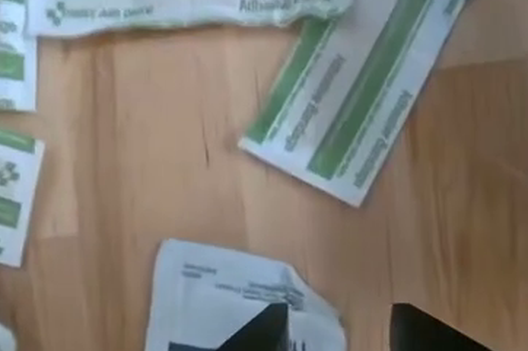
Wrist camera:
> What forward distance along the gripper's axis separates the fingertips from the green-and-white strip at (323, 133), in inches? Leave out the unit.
1.2
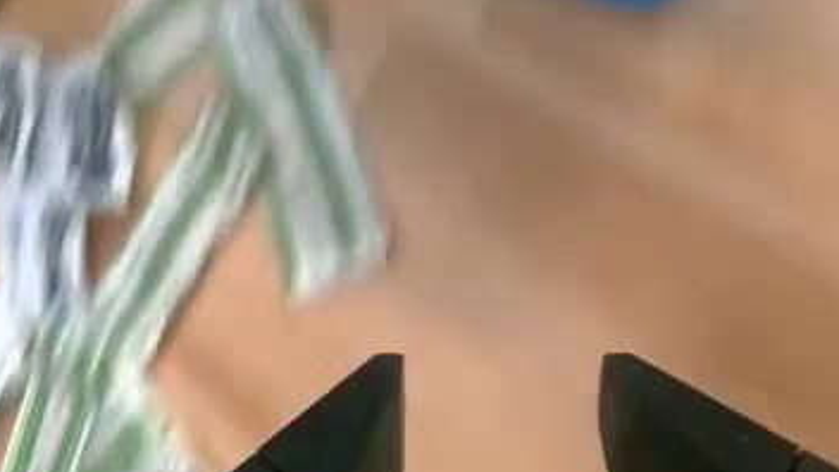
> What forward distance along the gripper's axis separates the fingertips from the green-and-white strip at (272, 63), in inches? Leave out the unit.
5.2
